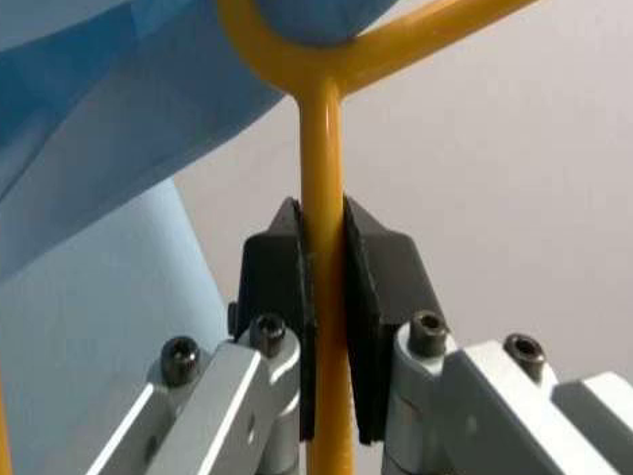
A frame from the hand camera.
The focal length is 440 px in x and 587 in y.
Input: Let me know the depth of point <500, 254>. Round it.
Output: ~68 cm
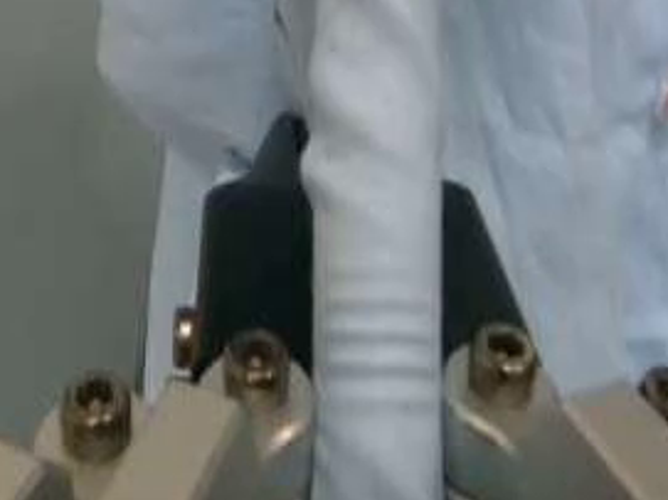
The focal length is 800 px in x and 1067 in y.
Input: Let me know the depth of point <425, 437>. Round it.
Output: ~10 cm
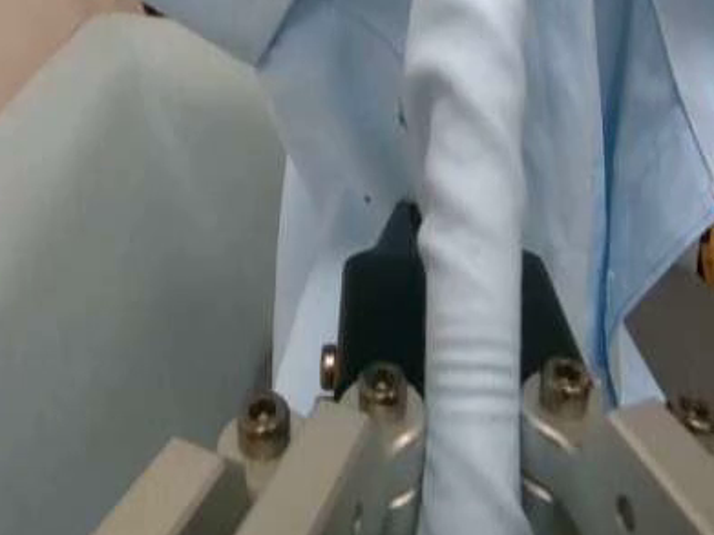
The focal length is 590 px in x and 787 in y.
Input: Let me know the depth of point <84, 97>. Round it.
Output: ~61 cm
